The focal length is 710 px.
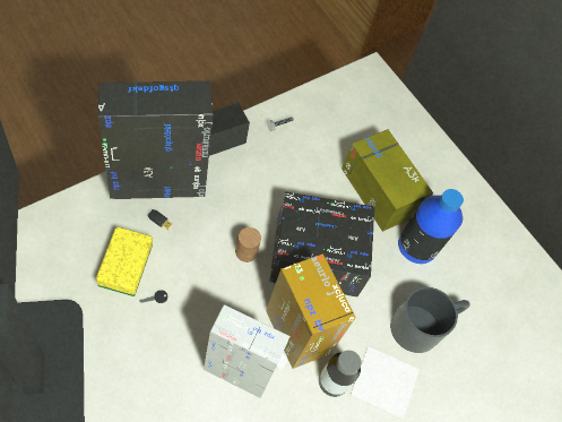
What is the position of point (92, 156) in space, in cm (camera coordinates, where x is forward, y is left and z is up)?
(198.6, 53.9, 15.5)

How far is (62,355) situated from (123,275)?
144 millimetres

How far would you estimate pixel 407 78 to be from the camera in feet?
5.028

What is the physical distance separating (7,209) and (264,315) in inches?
16.03

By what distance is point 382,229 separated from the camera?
1.167 meters

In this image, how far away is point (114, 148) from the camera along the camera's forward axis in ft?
3.279

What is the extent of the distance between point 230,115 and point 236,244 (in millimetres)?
219

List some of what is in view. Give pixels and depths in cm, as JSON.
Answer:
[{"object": "box", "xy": [327, 235], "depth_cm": 106.1}, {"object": "cylinder", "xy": [248, 244], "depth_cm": 106.7}, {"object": "tile", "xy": [385, 382], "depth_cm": 105.3}]

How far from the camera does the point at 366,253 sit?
1057 mm

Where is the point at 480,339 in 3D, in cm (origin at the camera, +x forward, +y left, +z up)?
(111.0, -29.6, -19.3)

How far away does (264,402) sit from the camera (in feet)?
3.334

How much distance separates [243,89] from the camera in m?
2.169

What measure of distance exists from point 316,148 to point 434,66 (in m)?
0.366

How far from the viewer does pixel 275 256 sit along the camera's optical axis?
1070 mm

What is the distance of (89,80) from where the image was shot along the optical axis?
2.108 metres
